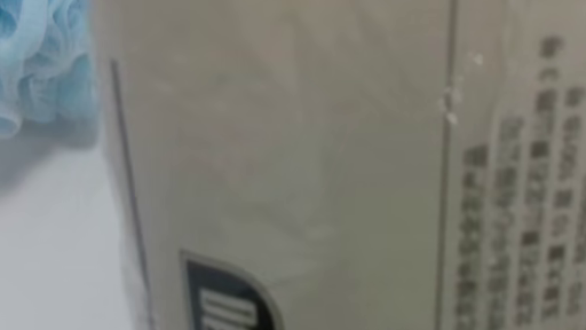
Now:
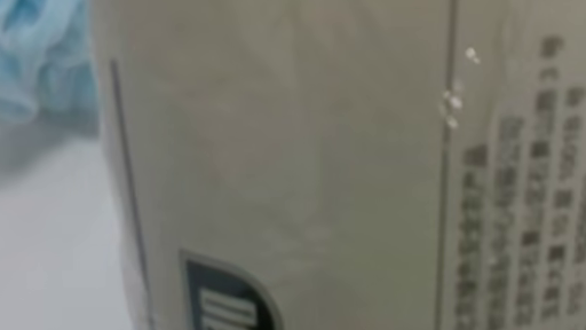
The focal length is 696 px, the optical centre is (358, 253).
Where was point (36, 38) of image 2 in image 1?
[14, 51]
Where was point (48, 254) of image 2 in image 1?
[47, 263]
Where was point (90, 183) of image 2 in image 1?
[82, 190]
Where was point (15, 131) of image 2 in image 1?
[5, 146]
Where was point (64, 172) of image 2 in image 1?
[56, 182]
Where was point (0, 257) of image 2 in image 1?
[1, 269]
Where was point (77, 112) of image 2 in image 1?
[63, 123]
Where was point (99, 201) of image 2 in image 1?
[92, 206]
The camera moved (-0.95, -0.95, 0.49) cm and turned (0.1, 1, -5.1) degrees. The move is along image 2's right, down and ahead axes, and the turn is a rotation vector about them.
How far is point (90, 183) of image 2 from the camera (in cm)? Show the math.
Match in image 1: (82, 190)
Lens distortion: small
Corrected for the turn = (82, 190) rotated by (-0.1, -1, 5.1) degrees = (75, 166)
Shift in y = 166 − 183 = -17 px
Pixels from centre = 166 − 253 = -87 px
Depth = (focal length × move down − pixels from centre × move ahead) / shift = (696 × (-0.95) − (-87) × 0.49) / (-17) = (-661.2 − (-42.63)) / (-17) = -618.57 / (-17) = 36.4 cm
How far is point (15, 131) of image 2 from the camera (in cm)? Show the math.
Match in image 1: (5, 146)
Lens distortion: small
Corrected for the turn = (5, 146) rotated by (-0.1, -1, 5.1) degrees = (1, 115)
Shift in y = 115 − 131 = -16 px
Pixels from centre = 115 − 253 = -138 px
Depth = (focal length × move down − pixels from centre × move ahead) / shift = (696 × (-0.95) − (-138) × 0.49) / (-16) = (-661.2 − (-67.62)) / (-16) = -593.58 / (-16) = 37.1 cm
